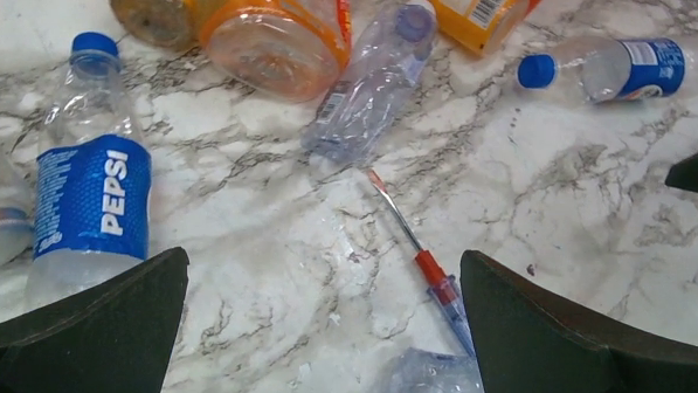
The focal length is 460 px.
Suppose a half-photo thumbnail must include the crushed blue-label bottle near (95, 184). Which half, left or right, should it show?

left

In a left-right mirrored copy of the photo, which side of the orange bottle near (478, 6) is the crushed blue-label bottle near (95, 184) on, left or right?

right

With only the camera's flash lighting them and equally reflective surfaces, which should I tell someone will look brighter, the crushed blue-label bottle near (95, 184) or the orange bottle near (478, 6)?

the crushed blue-label bottle

Compared with the orange bottle near (478, 6), does the crushed blue-label bottle near (95, 184) need the focus ring turned more toward minimum focus?

yes

